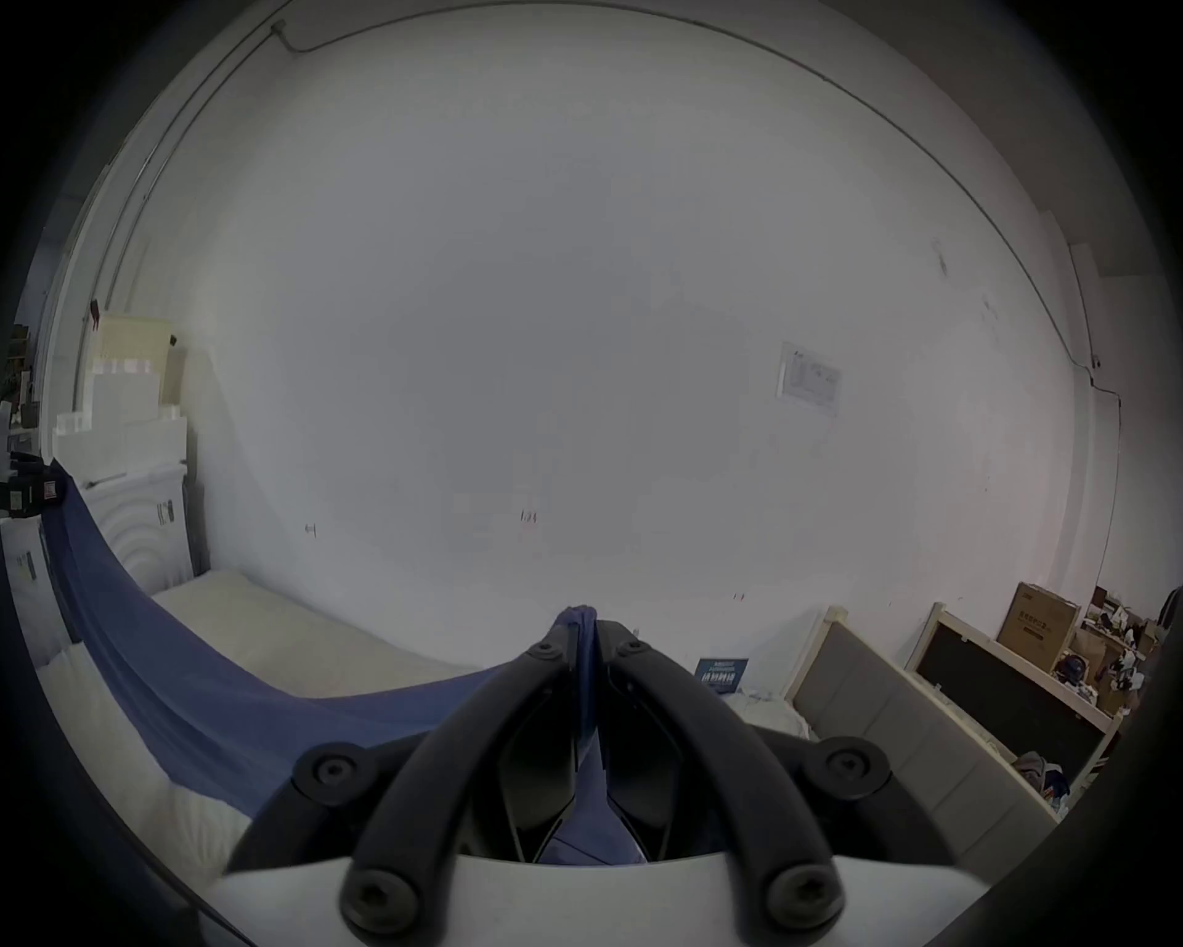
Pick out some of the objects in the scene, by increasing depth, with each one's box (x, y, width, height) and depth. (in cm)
white pillow: [723, 692, 93, 48]; 79.1 cm
dark blue card: [694, 658, 54, 36]; 93.8 cm

